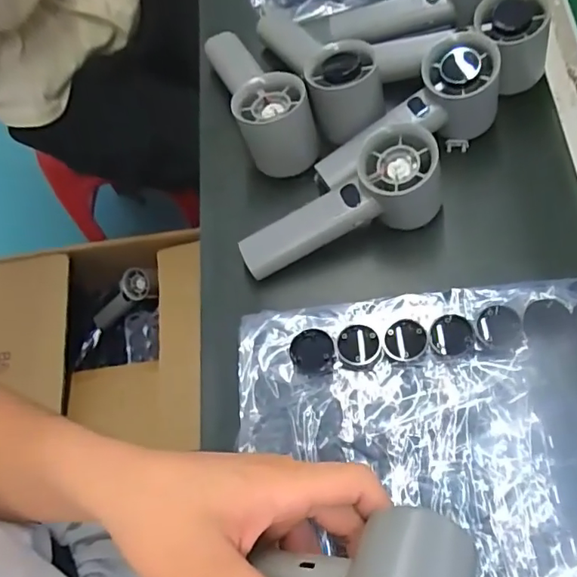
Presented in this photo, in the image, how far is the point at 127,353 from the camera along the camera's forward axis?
983 mm

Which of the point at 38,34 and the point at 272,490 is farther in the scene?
the point at 38,34

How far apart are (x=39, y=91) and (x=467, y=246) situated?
0.626 meters

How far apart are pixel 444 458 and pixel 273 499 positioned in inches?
5.34

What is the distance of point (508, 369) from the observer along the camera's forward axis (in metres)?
0.312

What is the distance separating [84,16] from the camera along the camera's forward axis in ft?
2.544

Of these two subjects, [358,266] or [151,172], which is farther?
[151,172]

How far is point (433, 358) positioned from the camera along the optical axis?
0.329m

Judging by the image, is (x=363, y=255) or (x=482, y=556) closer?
(x=482, y=556)

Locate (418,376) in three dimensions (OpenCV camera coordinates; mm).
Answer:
(89, 61, 329)

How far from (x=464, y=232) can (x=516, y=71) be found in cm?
13.6

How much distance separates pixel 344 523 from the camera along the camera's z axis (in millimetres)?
251

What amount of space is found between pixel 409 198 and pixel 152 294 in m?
0.699

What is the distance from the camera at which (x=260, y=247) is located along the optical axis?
0.394 meters

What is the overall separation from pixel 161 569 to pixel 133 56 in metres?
0.755

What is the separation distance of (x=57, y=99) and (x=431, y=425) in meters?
0.713

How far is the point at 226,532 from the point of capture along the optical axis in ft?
0.738

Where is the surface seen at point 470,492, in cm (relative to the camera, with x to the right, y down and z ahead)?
(11.6, 13.0, 29.7)

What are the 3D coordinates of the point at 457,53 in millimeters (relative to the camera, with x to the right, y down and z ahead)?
(130, -170, 391)

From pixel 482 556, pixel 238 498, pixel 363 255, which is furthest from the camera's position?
pixel 363 255

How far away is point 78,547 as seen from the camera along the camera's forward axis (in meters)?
0.407

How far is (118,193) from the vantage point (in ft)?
4.537

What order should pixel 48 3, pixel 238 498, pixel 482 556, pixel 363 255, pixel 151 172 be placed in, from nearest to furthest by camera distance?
pixel 238 498
pixel 482 556
pixel 363 255
pixel 48 3
pixel 151 172
